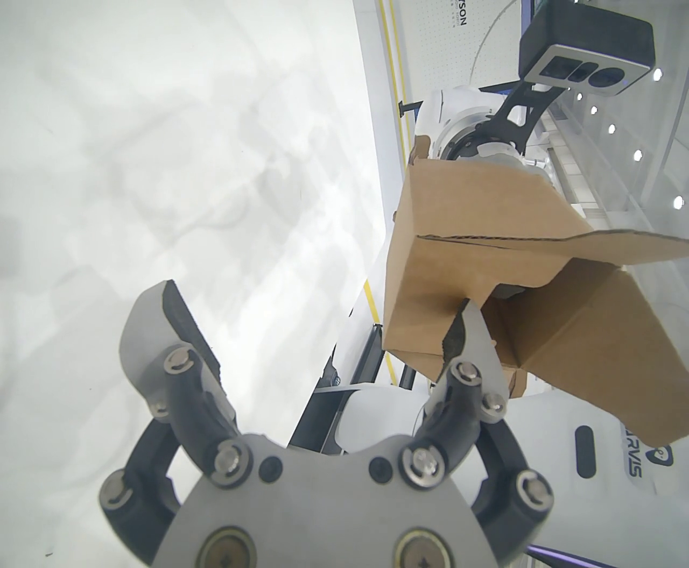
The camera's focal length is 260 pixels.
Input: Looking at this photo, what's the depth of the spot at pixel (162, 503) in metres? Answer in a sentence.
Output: The scene depth at the spot at pixel (162, 503) is 0.064 meters.
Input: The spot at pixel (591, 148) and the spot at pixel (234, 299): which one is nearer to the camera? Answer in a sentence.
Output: Depth-wise, of the spot at pixel (591, 148) and the spot at pixel (234, 299), the nearer is the spot at pixel (234, 299).
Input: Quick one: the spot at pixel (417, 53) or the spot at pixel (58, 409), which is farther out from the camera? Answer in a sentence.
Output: Of the spot at pixel (58, 409) and the spot at pixel (417, 53), the one sitting further away is the spot at pixel (417, 53).
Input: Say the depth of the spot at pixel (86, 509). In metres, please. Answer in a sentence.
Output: In camera coordinates, the spot at pixel (86, 509) has a depth of 0.170 meters.
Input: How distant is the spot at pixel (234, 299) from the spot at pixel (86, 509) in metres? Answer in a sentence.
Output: The spot at pixel (234, 299) lies at a distance from the spot at pixel (86, 509) of about 0.208 meters.
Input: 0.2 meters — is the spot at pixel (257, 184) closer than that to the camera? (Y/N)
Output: N
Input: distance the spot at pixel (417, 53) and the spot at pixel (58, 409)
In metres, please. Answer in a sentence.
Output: Measured point to point, the spot at pixel (417, 53) and the spot at pixel (58, 409) are 3.208 meters apart.
